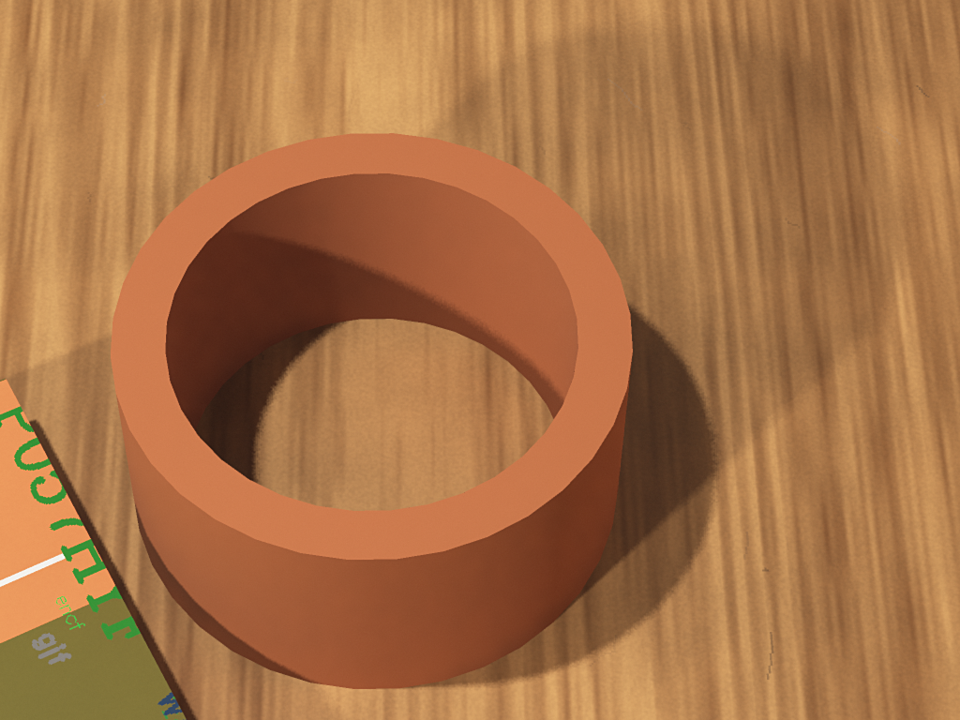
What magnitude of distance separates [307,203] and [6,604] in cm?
9.6

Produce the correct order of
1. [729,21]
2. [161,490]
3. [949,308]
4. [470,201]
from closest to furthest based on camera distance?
[161,490] → [470,201] → [949,308] → [729,21]

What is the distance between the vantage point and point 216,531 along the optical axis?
48.2cm

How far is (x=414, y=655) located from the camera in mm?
505

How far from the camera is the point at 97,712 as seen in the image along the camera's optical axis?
49.1 cm

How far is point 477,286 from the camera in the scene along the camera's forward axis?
0.544 meters

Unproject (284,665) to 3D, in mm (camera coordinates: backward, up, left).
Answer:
(-512, -57, 37)

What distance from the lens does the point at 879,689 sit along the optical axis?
1.692ft

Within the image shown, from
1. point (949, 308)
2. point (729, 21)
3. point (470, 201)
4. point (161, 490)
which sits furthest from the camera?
point (729, 21)

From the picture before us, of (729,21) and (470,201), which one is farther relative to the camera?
(729,21)

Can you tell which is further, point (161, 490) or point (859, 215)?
point (859, 215)

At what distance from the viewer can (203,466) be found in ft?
1.591

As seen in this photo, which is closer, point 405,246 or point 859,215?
point 405,246

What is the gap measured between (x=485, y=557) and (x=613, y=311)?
0.055 meters

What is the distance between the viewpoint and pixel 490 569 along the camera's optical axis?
48.8 cm

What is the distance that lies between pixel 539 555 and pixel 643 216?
0.109m

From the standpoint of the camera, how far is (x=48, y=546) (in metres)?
0.510

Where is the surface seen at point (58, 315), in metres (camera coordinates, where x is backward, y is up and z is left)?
(-0.562, 0.009, 0.087)

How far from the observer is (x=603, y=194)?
1.910 ft

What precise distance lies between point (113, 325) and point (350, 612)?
0.226 feet

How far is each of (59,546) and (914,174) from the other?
20.3cm

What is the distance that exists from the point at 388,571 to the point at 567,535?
0.129 ft

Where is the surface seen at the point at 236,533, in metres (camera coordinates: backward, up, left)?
(-0.479, -0.031, 0.043)
